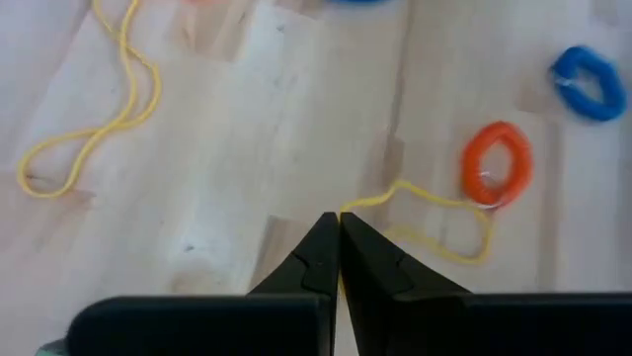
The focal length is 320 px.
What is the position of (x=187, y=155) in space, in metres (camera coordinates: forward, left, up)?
(0.174, 0.069, 0.011)

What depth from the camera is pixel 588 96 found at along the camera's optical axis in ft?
0.724

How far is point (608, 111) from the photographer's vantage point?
8.66 inches

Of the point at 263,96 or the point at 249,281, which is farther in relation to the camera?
the point at 263,96

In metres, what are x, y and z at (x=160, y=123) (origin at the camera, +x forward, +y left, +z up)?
(0.176, 0.084, 0.029)

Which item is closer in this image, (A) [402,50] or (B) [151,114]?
(B) [151,114]

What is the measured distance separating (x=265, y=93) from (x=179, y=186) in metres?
0.071

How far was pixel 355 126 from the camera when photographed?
19.3cm

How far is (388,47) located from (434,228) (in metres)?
0.118

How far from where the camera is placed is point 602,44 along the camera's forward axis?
0.240 m

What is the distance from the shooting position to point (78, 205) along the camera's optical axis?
161mm

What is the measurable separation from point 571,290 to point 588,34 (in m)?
0.189

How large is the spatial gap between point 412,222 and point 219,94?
13.3 cm

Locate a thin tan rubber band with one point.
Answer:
[434,214]

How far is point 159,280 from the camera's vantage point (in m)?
0.159

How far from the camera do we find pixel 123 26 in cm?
18.4

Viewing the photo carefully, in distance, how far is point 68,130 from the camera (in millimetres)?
168

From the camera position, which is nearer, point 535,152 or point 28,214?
point 28,214
